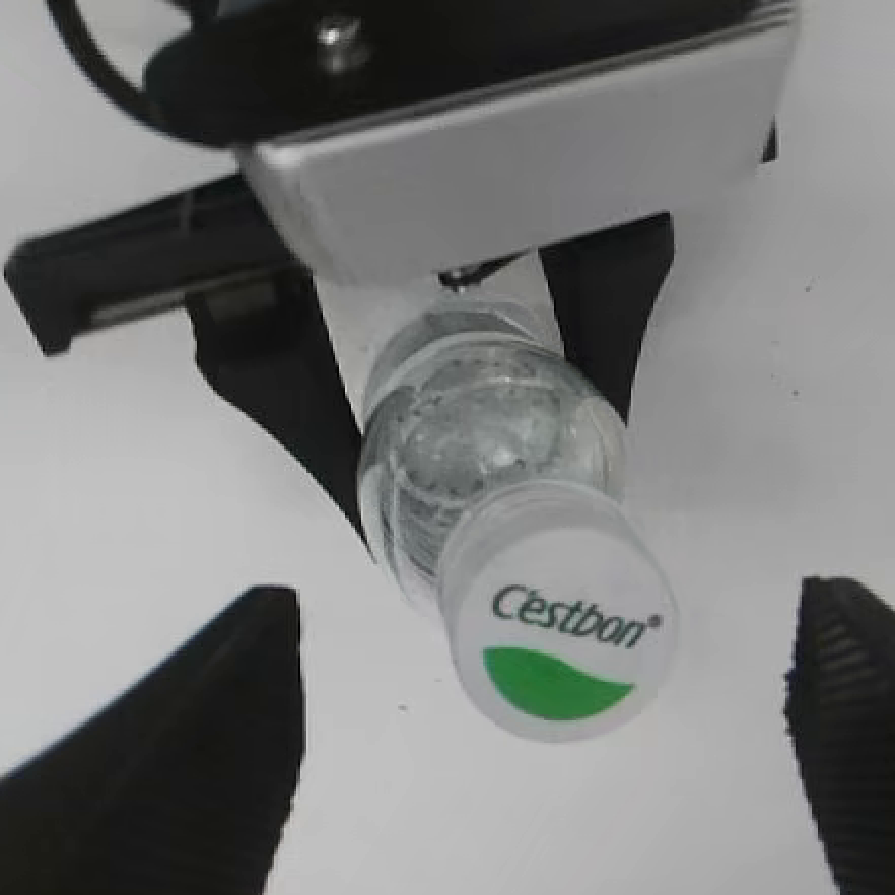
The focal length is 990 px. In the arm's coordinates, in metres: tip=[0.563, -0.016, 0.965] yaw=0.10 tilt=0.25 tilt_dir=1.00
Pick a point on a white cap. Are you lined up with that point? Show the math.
White cap: pixel (557, 607)
Where the gripper would land: (540, 623)
Error right in the image ~ 0.002 m
Error up in the image ~ 0.002 m
Image right, in the arm's axes = (cos(yaw), sin(yaw)) = (cos(0.10), sin(0.10)) = (0.995, 0.100)
Image up, in the arm's axes = (-sin(yaw), cos(yaw)) = (-0.100, 0.995)
Move = error right * image right + error up * image up = 0.002 * (0.995, 0.100) + 0.002 * (-0.100, 0.995) = (0.002, 0.002) m
Target = tip + move = (0.563, -0.016) + (0.002, 0.002) = (0.565, -0.014) m
Distance to move = sqrt(0.002**2 + 0.002**2) = 0.003 m
Lined up (within 0.02 m)? 0.003 < 0.02, so yes
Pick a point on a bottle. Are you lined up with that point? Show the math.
Bottle: pixel (544, 648)
Where the gripper would land: (540, 623)
Error right in the image ~ 0.001 m
Error up in the image ~ -0.003 m
Image right, in the arm's axes = (cos(yaw), sin(yaw)) = (cos(0.10), sin(0.10)) = (0.995, 0.100)
Image up, in the arm's axes = (-sin(yaw), cos(yaw)) = (-0.100, 0.995)
Move = error right * image right + error up * image up = 0.001 * (0.995, 0.100) + (-0.003) * (-0.100, 0.995) = (0.001, -0.003) m
Target = tip + move = (0.563, -0.016) + (0.001, -0.003) = (0.564, -0.019) m
Distance to move = sqrt(0.001**2 + (-0.003)**2) = 0.003 m
Lined up (within 0.02 m)? 0.003 < 0.02, so yes
